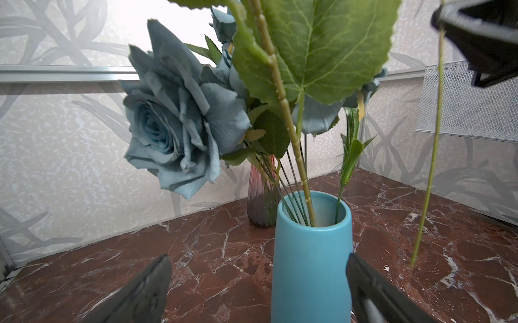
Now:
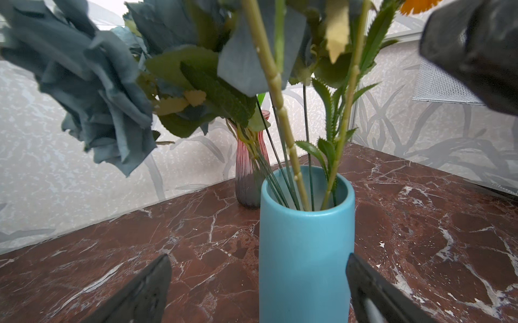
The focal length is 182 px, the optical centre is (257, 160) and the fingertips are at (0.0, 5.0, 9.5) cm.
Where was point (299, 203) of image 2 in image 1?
[308, 221]
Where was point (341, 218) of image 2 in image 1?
[342, 233]
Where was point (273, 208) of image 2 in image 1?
[287, 223]
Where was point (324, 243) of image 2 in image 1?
[328, 252]
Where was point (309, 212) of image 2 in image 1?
[315, 227]
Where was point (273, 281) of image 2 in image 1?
[286, 285]
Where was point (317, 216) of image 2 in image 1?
[322, 230]
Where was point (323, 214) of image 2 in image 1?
[327, 229]
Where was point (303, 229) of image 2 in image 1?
[311, 241]
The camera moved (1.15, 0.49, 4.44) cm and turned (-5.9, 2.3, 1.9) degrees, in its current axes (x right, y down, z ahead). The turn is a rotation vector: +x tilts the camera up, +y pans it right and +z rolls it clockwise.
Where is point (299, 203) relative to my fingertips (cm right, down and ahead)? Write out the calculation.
In image 1: (308, 221)
Lens distortion: small
Corrected for the turn = (308, 221) rotated by (5.9, -2.3, -1.9) degrees = (301, 199)
Parallax in y = 199 - 203 = -4 px, too small to triangulate
Depth ≈ 16.2 cm
Right of the camera ≈ 3.7 cm
Down from the camera ≈ 3.6 cm
From the fingertips = (right, down, depth) - fingertips = (3.7, 3.6, 16.2) - (0.0, 5.0, 9.5) = (3.7, -1.4, 6.7) cm
Would the fingertips close on that exact spot? no
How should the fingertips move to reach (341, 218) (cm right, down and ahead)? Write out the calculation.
In image 1: (342, 233)
Lens distortion: small
Corrected for the turn = (342, 233) rotated by (5.9, -2.3, -1.9) degrees = (333, 208)
Parallax in y = 208 - 218 = -10 px
Pixels from centre = 208 - 160 = 48 px
Depth = (focal length × move down - pixels from centre × move ahead) / parallax = (182 × 0.49 - 48 × 4.44) / (-10) = (89.18 - 213.12) / (-10) = -123.94 / (-10) = 12.4 cm
Right of the camera ≈ 5.7 cm
Down from the camera ≈ 3.7 cm
From the fingertips = (right, down, depth) - fingertips = (5.7, 3.7, 12.4) - (0.0, 5.0, 9.5) = (5.7, -1.3, 2.9) cm
Would the fingertips close on that exact spot? no
